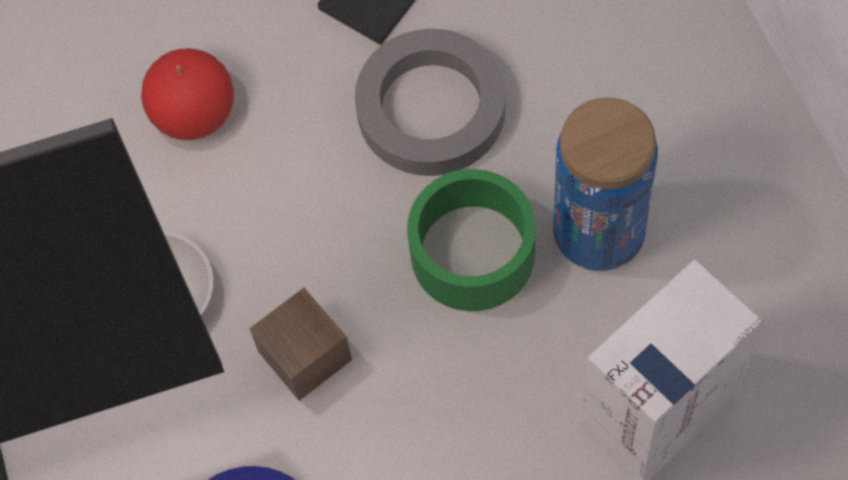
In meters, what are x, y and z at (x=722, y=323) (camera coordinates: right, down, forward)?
(0.189, 0.053, 1.138)

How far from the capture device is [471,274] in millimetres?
1321

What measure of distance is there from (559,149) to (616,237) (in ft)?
0.290

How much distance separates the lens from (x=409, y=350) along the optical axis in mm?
1299

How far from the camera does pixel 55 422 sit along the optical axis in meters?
1.171

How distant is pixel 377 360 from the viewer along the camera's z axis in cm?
129.7

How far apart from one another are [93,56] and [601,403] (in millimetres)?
507

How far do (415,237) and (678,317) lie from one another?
0.225 m

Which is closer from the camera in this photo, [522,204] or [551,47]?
[522,204]

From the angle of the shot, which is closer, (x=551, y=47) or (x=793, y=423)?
(x=793, y=423)

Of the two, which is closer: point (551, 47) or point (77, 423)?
point (77, 423)

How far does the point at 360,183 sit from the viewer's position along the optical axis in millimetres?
1355

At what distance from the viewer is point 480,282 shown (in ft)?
4.153

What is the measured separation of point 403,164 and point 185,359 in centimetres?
27.6

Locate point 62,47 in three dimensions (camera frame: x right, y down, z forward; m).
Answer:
(-0.284, -0.151, 1.415)

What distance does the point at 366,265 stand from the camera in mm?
1328

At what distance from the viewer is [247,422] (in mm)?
1283

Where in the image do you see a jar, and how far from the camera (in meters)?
(603, 183), 1.181 meters
